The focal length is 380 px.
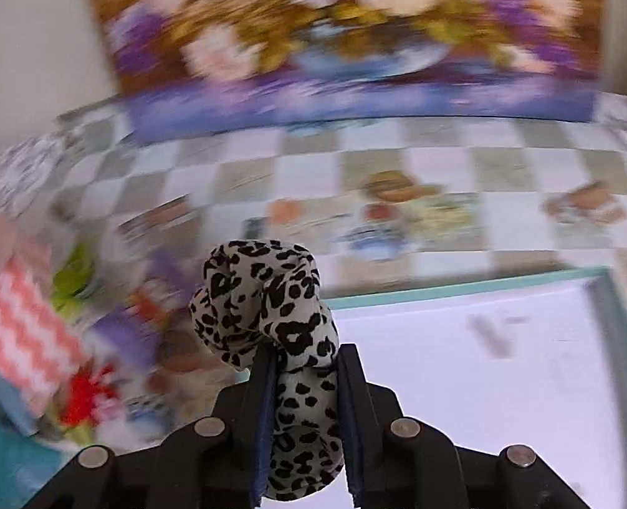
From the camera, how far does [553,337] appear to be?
0.250 m

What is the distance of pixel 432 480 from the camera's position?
0.200 ft

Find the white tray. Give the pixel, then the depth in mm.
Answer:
[513,375], 242 mm

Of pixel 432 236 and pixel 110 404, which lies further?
pixel 432 236

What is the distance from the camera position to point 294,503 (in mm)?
223

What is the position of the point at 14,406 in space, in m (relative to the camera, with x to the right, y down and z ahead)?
(-0.253, 0.131, 0.233)

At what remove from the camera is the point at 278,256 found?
0.128m

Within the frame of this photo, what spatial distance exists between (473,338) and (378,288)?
8.5 centimetres

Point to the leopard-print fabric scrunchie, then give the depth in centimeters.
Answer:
[273,313], 11.3 centimeters

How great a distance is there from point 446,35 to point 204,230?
0.318 m

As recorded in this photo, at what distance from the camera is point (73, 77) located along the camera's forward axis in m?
0.486

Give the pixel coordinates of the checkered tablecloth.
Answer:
[420,182]

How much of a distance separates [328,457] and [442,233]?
0.248m

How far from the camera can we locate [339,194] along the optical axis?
0.357 meters

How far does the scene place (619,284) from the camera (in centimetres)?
25.9

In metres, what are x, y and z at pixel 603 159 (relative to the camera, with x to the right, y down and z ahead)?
(0.321, -0.103, 0.324)

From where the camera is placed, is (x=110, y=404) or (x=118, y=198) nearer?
(x=110, y=404)

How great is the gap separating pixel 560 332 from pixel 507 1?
31.9cm

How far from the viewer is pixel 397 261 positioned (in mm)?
311

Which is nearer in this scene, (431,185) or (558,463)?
(558,463)
